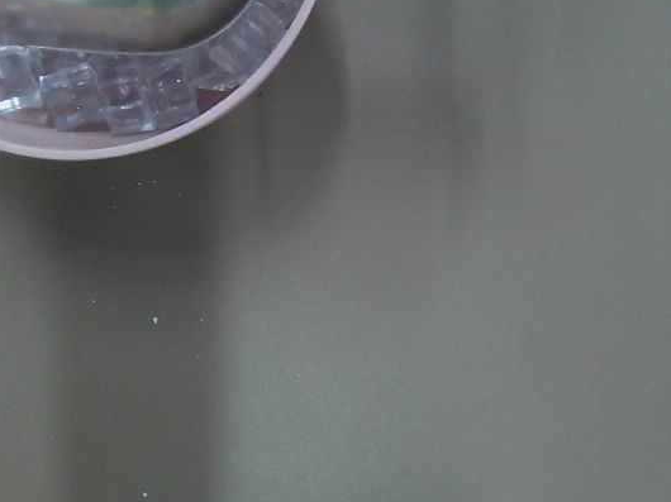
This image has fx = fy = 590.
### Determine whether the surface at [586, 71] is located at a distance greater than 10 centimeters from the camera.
yes

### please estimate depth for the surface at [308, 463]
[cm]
32.4 centimeters

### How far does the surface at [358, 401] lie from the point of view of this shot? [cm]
32.2 centimeters

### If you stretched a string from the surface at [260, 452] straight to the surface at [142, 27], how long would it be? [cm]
22.4 centimeters

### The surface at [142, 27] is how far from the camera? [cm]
22.0 centimeters

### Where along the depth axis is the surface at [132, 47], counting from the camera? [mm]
229 millimeters

